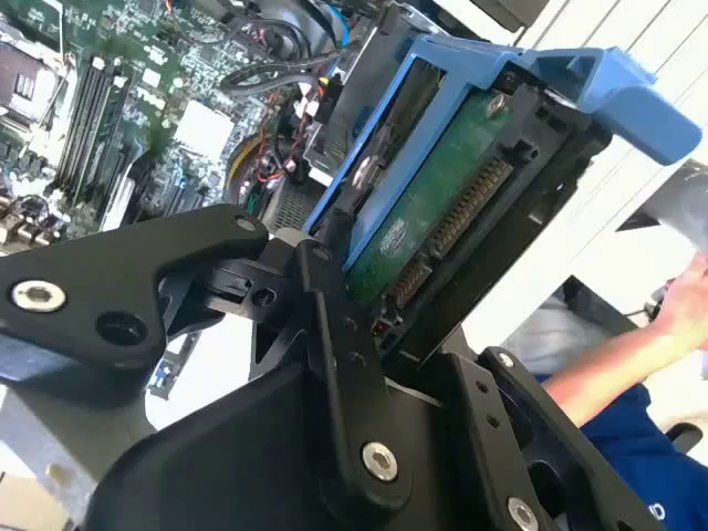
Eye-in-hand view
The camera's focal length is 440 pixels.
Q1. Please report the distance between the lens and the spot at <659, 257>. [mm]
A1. About 608 millimetres

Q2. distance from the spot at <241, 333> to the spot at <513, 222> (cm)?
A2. About 49.2 centimetres

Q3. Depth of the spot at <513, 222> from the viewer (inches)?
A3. About 3.8 inches

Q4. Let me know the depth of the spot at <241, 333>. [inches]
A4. About 21.6 inches

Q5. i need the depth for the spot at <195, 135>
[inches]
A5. About 16.8 inches

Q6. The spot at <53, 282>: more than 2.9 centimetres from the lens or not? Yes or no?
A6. Yes

